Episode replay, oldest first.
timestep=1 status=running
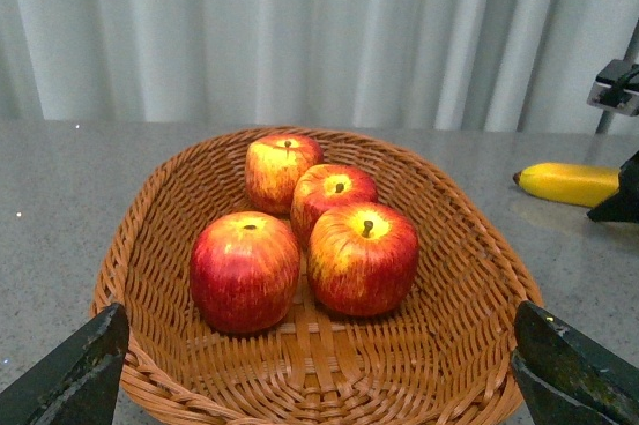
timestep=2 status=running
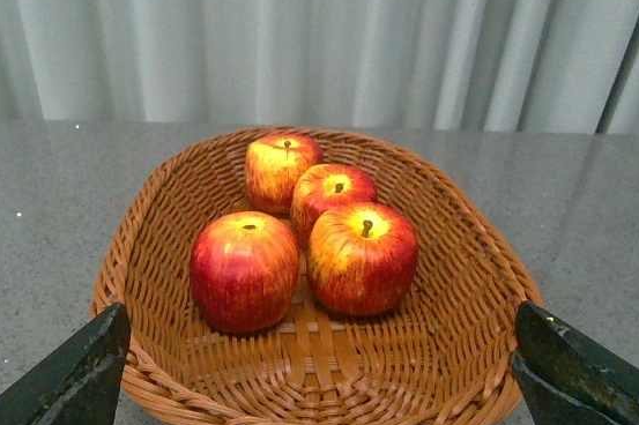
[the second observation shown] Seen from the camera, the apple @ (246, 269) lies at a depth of 25.5 cm.
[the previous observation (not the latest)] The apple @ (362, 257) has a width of 6.7 cm.
